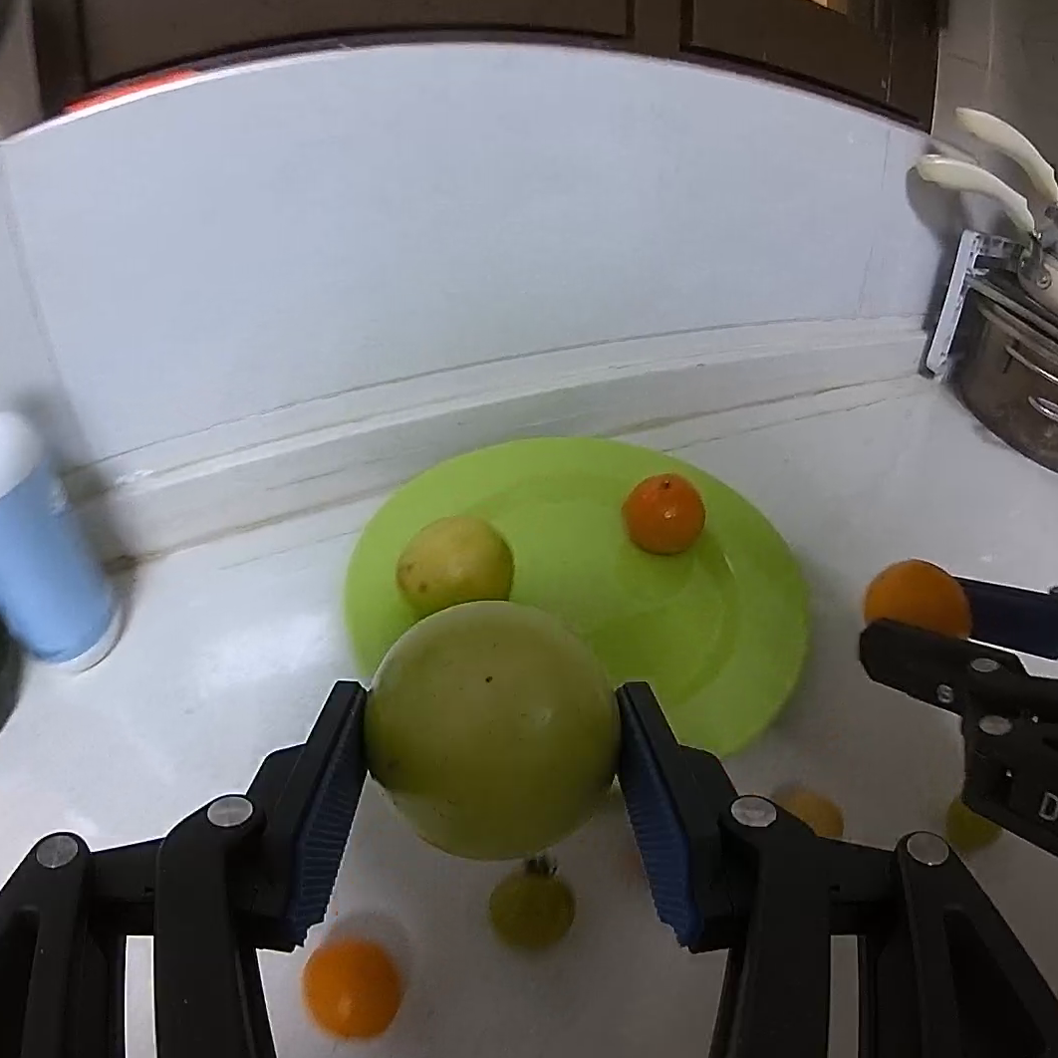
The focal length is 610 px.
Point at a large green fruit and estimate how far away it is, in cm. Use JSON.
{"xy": [488, 710], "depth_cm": 9.3}
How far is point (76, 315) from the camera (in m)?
0.24
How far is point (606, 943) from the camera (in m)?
0.18
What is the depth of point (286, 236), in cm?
26.2
